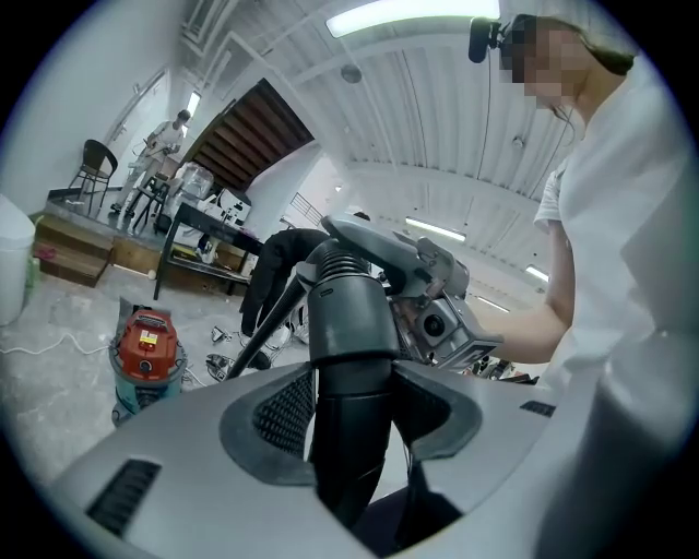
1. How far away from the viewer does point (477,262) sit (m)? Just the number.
3.119
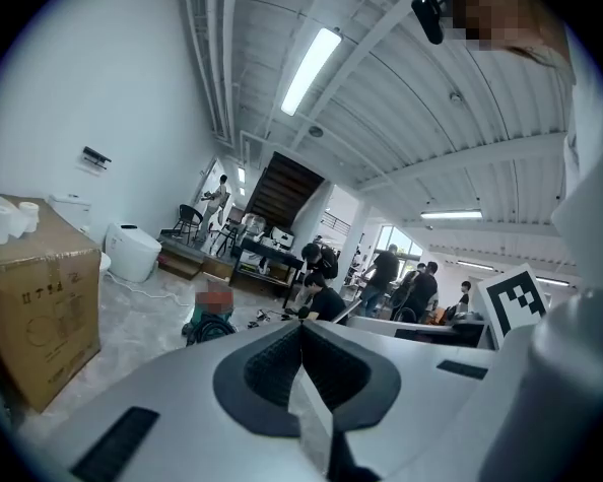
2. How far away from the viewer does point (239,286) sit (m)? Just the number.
2.511
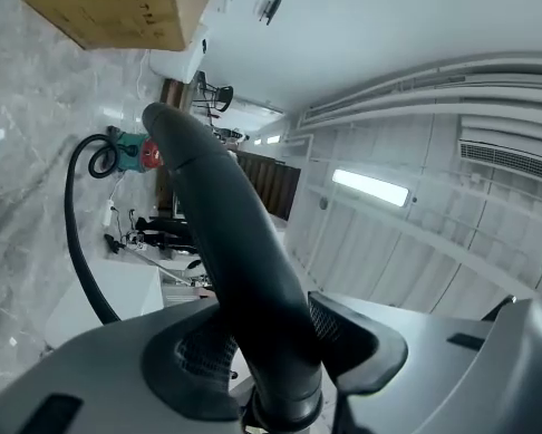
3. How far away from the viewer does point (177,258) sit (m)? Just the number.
3.094
